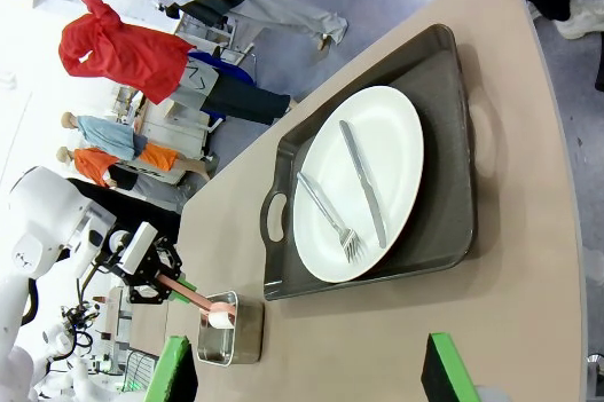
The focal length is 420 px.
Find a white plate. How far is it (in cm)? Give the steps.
Pixel: (382, 118)
Opposite edges: (326, 281), (390, 87)
Size in pixels = √((390 − 326)² + (281 − 87)²) = 204 px
Physical size ≈ 25.6 cm
Depth = focal length × physical size ÷ size in pixels = 420 × 25.6 ÷ 204 = 52.7 cm
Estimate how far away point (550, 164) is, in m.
0.317
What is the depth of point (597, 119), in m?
1.084
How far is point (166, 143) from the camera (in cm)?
447.2
